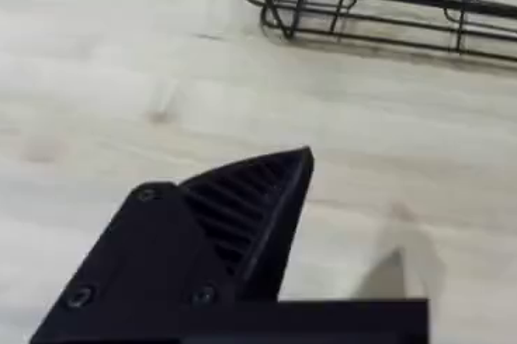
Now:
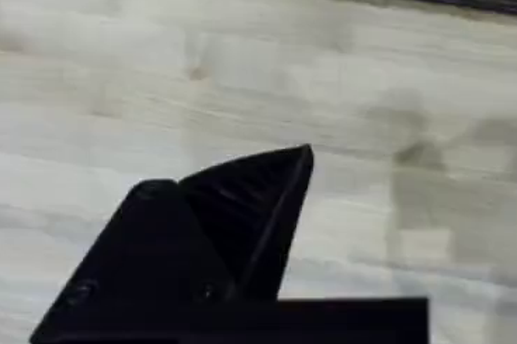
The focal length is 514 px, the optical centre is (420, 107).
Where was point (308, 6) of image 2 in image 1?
[293, 56]
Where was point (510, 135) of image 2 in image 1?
[510, 185]
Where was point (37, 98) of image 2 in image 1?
out of view
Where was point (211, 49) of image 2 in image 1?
[182, 95]
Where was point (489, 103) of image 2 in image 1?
[485, 151]
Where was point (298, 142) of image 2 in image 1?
hidden
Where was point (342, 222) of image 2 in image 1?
[309, 288]
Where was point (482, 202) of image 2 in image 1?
[482, 263]
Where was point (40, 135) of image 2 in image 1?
out of view
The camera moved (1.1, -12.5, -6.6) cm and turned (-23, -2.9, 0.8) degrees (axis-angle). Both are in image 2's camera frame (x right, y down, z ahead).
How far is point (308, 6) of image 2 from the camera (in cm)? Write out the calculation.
Match in image 1: (293, 56)
Lens distortion: small
With the camera's turn undone = (293, 56) rotated by (23, 2.9, -0.8) degrees = (303, -170)
Shift in y = -170 − 6 = -176 px
Pixels from centre = -170 − 107 = -277 px
Depth = (focal length × move down − pixels from centre × move ahead) ÷ shift = (514 × (-12.5) − (-277) × (-6.6)) ÷ (-176) = (-6425 − 1828.2) ÷ (-176) = -8253.2 ÷ (-176) = 46.9 cm
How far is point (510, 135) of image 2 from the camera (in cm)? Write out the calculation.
Match in image 1: (510, 185)
Lens distortion: small
With the camera's turn undone = (510, 185) rotated by (23, 2.9, -0.8) degrees = (539, -27)
Shift in y = -27 − 135 = -162 px
Pixels from centre = -27 − 107 = -134 px
Depth = (focal length × move down − pixels from centre × move ahead) ÷ shift = (514 × (-12.5) − (-134) × (-6.6)) ÷ (-162) = (-6425 − 884.4) ÷ (-162) = -7309.4 ÷ (-162) = 45.1 cm
